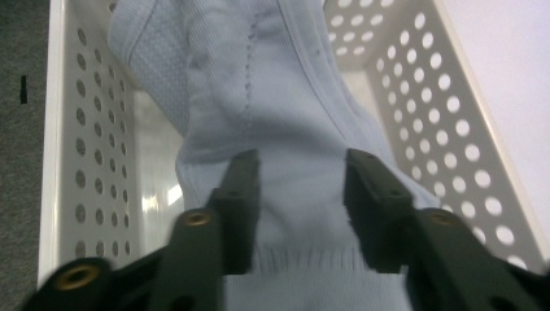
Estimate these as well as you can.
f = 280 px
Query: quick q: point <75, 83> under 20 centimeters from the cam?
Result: yes
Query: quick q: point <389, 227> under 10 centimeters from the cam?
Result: yes
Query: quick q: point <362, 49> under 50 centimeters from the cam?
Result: yes
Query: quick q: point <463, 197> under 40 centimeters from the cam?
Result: yes
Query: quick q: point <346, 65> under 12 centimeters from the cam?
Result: no
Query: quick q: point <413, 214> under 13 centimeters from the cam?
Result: yes
